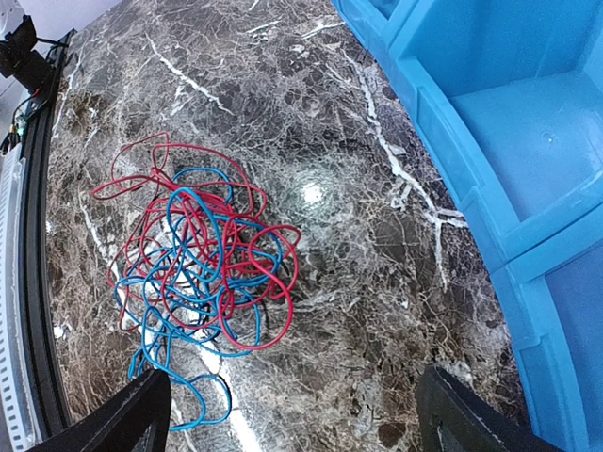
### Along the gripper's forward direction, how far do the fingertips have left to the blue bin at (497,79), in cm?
18.0 cm from the fingertips.

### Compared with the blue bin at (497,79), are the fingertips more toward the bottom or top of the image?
The fingertips are closer to the bottom edge than the blue bin at (497,79).

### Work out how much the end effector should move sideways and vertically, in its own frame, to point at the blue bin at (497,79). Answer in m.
Move 0.167 m to the right and 0.106 m up.

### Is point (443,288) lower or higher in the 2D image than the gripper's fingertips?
Point (443,288) is higher in the 2D image.

